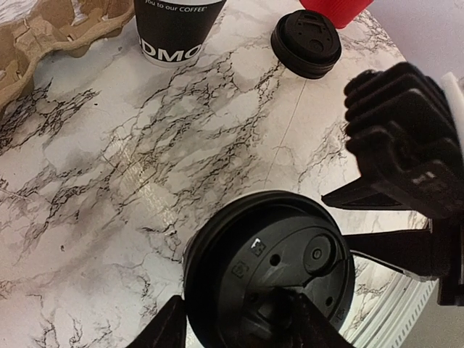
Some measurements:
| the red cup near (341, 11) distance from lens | 29.5 cm. |
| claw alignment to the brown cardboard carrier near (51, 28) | 17.1 cm to the left; 15.0 cm up. |
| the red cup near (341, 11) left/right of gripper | Right. |
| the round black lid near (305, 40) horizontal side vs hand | Right. |
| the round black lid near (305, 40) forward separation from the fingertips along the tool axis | 22.8 cm. |
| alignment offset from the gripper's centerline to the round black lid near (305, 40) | 7.9 cm to the right; 13.1 cm up. |
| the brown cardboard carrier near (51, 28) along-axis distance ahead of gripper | 13.1 cm. |
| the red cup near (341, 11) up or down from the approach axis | Up. |
